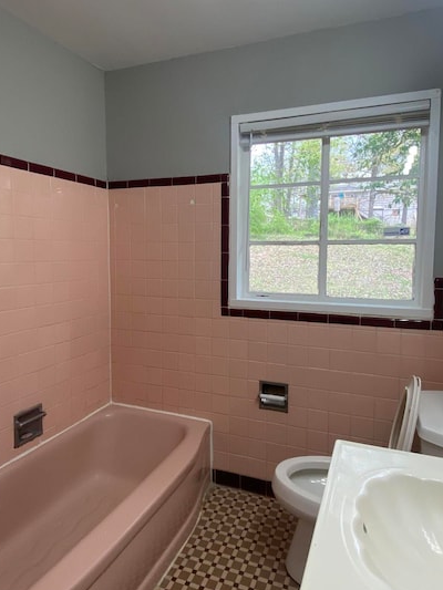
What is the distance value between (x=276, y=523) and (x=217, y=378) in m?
0.80

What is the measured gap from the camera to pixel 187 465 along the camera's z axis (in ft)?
6.00

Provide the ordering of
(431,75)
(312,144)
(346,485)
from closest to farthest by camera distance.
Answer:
(346,485)
(431,75)
(312,144)

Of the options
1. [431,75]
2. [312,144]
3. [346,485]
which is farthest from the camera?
[312,144]

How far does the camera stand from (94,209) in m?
2.24

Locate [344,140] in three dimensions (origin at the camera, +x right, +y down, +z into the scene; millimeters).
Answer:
(661, -835, 1872)

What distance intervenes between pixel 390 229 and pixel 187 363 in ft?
4.53

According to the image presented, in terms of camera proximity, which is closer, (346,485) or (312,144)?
(346,485)

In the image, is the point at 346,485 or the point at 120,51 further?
the point at 120,51

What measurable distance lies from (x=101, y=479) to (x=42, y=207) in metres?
1.61

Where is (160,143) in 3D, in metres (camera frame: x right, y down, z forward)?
(-0.37, -0.93, 2.16)

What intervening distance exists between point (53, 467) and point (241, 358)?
116 centimetres

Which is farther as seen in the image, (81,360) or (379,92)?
(81,360)

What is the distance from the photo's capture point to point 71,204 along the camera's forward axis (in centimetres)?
208

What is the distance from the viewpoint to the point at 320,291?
201 centimetres

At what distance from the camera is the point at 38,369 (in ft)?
6.40

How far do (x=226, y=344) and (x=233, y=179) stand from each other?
95 cm

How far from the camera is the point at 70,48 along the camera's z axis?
1.97m

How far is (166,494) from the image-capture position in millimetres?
1644

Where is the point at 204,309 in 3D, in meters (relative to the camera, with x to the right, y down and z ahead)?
(-0.10, 0.08, 2.17)

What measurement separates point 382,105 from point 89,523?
101 inches

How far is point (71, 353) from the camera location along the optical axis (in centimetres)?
214

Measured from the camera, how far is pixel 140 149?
7.26ft
